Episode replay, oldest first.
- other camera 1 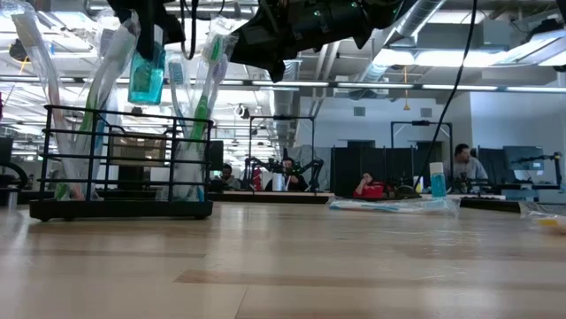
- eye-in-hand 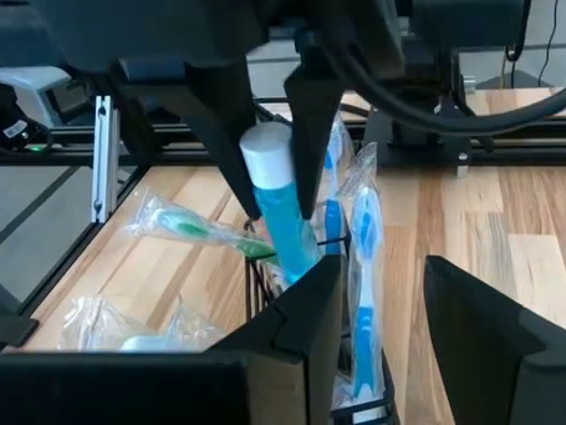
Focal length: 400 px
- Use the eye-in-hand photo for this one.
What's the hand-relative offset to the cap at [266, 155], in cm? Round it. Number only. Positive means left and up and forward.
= (4, 2, 6)
